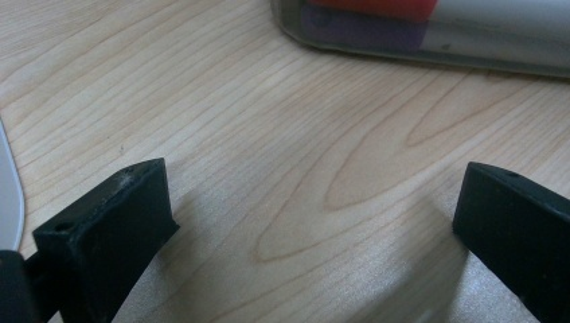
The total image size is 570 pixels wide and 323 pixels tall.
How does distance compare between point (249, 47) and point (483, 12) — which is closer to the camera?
point (483, 12)

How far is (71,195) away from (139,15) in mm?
90

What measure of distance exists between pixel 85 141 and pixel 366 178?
0.106 metres

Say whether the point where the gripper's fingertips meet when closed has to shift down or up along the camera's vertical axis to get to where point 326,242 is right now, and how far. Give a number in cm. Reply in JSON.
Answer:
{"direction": "down", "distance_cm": 1.9}

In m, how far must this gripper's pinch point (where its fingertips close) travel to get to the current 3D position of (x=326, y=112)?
0.028

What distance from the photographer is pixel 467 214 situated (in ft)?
0.262

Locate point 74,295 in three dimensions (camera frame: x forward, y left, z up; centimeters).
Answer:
(5.8, 4.2, -2.7)

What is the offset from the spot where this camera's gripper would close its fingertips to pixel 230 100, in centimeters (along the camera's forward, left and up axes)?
(0.5, 3.2, 3.2)

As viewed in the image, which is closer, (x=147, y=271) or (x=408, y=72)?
(x=147, y=271)

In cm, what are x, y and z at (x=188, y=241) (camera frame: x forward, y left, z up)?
(9.5, 3.1, -2.6)

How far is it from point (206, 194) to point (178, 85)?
5.0 centimetres

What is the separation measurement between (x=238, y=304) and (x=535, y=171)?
0.375ft

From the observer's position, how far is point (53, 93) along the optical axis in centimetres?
11.9

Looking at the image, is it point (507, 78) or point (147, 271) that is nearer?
point (147, 271)

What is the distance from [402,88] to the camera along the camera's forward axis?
121 millimetres

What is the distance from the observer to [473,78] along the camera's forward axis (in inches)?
4.85

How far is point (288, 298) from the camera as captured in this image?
0.088 metres

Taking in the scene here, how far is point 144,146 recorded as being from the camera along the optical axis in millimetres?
109

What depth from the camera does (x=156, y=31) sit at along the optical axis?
0.134m

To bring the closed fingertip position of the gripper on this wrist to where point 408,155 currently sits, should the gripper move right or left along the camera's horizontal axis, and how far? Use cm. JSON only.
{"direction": "right", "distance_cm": 3.6}

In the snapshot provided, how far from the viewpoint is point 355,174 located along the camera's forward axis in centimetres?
10.5

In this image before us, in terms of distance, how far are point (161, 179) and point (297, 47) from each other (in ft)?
0.274

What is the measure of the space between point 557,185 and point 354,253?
0.079 m

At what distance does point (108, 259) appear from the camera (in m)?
0.063

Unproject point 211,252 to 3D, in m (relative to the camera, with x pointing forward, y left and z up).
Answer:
(0.094, 0.024, -0.029)
